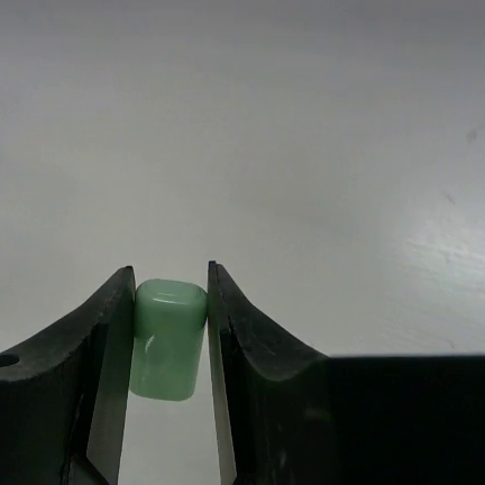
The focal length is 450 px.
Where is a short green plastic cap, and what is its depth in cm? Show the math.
Position in the image: (171, 308)
Opposite edges: (164, 398), (172, 281)
Size in the image = √((172 − 164)² + (398 − 281)²) = 117 px
Actual size ≈ 3.8 cm
Distance from the camera = focal length × actual size ÷ size in the image = 450 × 3.8 ÷ 117 = 14.6 cm
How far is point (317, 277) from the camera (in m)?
0.341
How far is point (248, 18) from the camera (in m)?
0.412
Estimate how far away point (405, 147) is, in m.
0.336
